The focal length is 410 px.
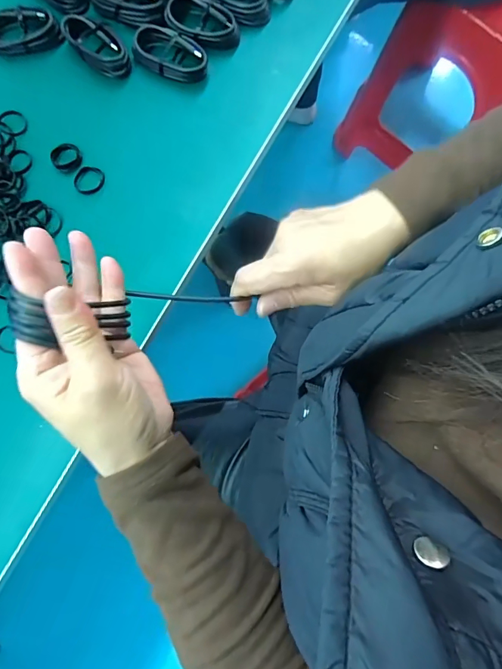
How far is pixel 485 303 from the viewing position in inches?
6.61

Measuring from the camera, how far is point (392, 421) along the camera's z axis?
0.20 m

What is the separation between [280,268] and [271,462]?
0.21m

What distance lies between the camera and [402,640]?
9.5cm

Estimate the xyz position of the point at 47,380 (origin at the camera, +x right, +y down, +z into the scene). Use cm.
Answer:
(-11.2, 2.5, 22.9)

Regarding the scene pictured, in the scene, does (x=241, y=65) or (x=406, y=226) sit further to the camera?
(x=241, y=65)

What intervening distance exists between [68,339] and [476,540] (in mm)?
205

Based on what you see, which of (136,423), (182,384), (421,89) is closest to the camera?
(136,423)

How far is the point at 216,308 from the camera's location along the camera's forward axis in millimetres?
840

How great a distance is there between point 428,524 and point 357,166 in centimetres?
120.2

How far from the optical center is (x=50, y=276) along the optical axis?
0.24 meters

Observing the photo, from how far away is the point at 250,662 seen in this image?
25.1 centimetres

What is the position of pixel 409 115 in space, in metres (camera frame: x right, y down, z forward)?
(0.455, -0.627, 1.187)

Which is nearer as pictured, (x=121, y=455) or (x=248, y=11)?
(x=121, y=455)

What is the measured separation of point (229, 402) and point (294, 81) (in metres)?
0.40

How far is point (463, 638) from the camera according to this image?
0.10m

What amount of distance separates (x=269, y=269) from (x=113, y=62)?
27.8 cm

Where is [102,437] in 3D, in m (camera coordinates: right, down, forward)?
(-0.081, 0.056, 0.225)

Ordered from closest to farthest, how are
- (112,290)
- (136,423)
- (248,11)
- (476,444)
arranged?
(476,444) → (136,423) → (112,290) → (248,11)

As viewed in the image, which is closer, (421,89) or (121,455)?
(121,455)

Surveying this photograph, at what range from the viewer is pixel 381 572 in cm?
10.6

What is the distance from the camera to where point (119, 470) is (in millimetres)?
238

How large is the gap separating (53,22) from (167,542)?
0.47m
